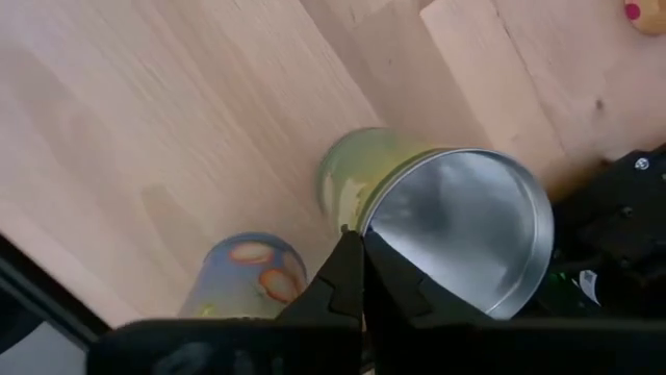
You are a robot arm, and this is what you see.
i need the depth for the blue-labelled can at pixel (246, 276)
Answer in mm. It's 159 mm away.
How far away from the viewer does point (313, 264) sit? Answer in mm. Around 208 mm.
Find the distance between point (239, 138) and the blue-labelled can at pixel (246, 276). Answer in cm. Just about 7.5 cm.
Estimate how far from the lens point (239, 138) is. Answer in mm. The depth is 186 mm.
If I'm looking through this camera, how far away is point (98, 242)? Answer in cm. Roughly 19.7 cm.
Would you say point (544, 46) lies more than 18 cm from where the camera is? Yes.
